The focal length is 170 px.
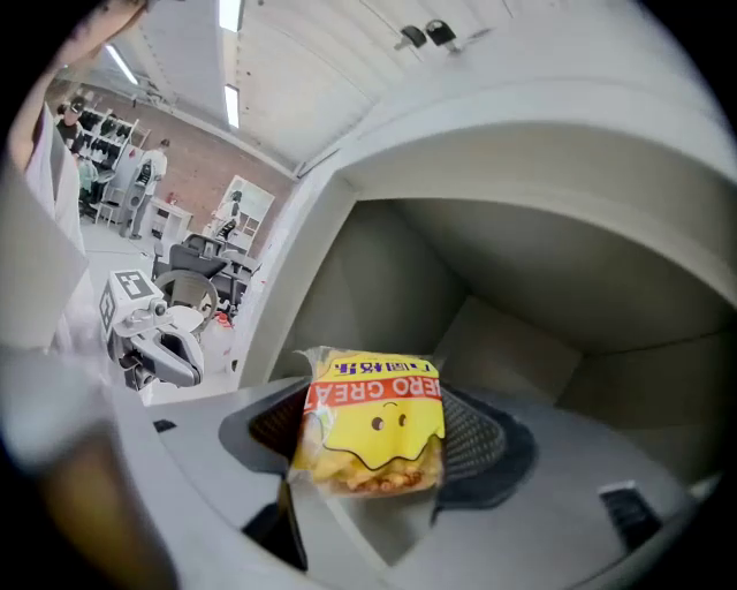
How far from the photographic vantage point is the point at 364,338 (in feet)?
0.789

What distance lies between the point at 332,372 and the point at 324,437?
3.0 centimetres

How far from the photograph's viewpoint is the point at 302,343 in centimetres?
18.3

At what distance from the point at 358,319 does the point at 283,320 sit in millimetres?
105

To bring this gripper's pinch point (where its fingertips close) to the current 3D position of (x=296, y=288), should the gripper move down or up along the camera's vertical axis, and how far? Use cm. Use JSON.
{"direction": "up", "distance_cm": 5.7}

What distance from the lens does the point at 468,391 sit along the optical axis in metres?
0.064

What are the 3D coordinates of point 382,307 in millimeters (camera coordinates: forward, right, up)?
(235, 14, -17)

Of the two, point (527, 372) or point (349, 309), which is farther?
point (527, 372)

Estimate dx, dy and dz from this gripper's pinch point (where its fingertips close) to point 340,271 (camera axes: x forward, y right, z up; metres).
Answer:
(0.071, -0.027, 0.077)

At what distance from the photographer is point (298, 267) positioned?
12.1 centimetres

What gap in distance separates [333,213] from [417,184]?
66 millimetres

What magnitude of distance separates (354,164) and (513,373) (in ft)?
1.434

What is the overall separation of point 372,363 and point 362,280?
0.122m

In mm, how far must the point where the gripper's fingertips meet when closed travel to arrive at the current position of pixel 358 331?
122

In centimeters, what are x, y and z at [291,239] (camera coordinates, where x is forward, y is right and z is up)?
(11.7, -5.9, 4.0)

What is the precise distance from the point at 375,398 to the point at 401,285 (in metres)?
0.182

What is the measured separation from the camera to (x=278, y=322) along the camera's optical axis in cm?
12.7

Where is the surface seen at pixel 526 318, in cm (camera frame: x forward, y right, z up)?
(27.0, 29.9, -4.7)

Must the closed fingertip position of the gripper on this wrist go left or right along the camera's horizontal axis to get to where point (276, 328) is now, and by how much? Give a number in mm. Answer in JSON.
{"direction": "left", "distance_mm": 70}

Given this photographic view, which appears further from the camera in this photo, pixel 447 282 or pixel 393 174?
pixel 447 282

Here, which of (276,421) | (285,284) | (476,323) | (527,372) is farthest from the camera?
(476,323)

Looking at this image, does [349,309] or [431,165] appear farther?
[349,309]

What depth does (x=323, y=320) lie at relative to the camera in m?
0.188

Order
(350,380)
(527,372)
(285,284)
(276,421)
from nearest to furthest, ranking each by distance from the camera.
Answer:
(276,421) → (350,380) → (285,284) → (527,372)

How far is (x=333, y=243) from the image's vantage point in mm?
162

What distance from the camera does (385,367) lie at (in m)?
0.085

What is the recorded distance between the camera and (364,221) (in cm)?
16.9
